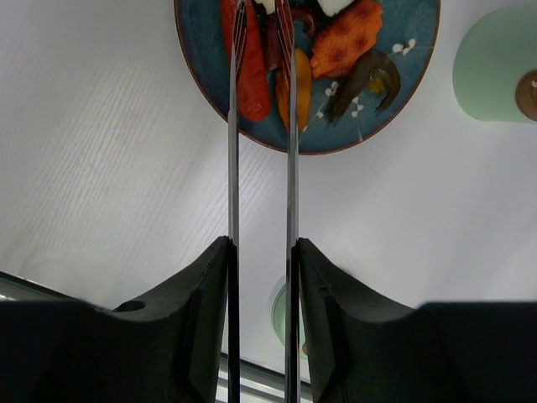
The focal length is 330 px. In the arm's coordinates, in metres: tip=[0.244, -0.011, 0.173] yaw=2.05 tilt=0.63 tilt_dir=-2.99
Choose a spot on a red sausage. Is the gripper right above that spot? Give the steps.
Red sausage: at (252, 86)
Going straight down, the gripper lands at: (227, 177)
Gap right in the picture ≈ 0.017 m
Gap up in the picture ≈ 0.078 m
Picture right, in the arm's axes = (cos(yaw), sin(yaw)) = (cos(2.05), sin(2.05)) = (-0.461, 0.887)
Picture up, in the arm's axes = (-sin(yaw), cos(yaw)) = (-0.887, -0.461)
Move = gap right × picture right + gap up × picture up = 0.017 × (-0.461, 0.887) + 0.078 × (-0.887, -0.461) = (-0.077, -0.021) m
New position = tip + move = (0.244, -0.011) + (-0.077, -0.021) = (0.167, -0.032) m
Length of the move = √((-0.077)² + (-0.021)²) = 0.080 m
Lined up (within 0.02 m)? 0.080 ≥ 0.02, so no
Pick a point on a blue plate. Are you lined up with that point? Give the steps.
Blue plate: at (407, 35)
Going straight down, the gripper lands at: (227, 177)
Gap right in the picture ≈ 0.154 m
Gap up in the picture ≈ 0.124 m
Picture right, in the arm's axes = (cos(yaw), sin(yaw)) = (cos(2.05), sin(2.05)) = (-0.461, 0.887)
Picture up, in the arm's axes = (-sin(yaw), cos(yaw)) = (-0.887, -0.461)
Move = gap right × picture right + gap up × picture up = 0.154 × (-0.461, 0.887) + 0.124 × (-0.887, -0.461) = (-0.181, 0.079) m
New position = tip + move = (0.244, -0.011) + (-0.181, 0.079) = (0.063, 0.068) m
Length of the move = √((-0.181)² + 0.079²) = 0.197 m
Lined up (within 0.02 m)? 0.197 ≥ 0.02, so no
